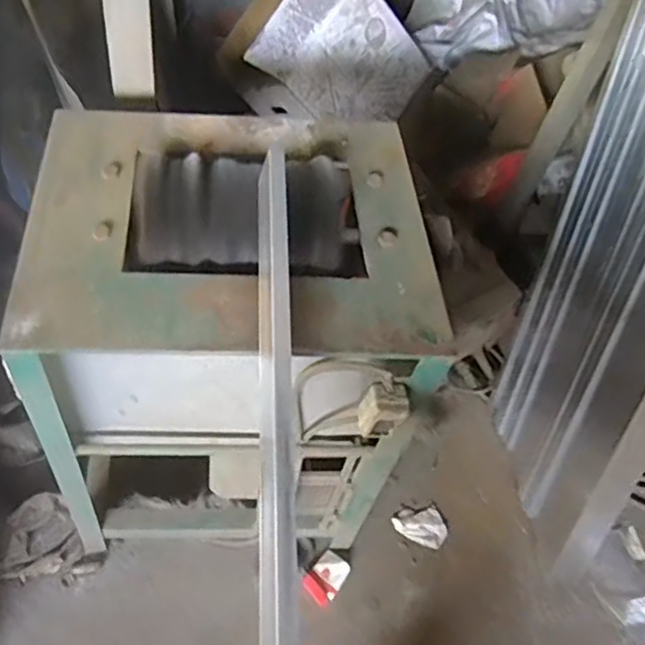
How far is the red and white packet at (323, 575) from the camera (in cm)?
138.1
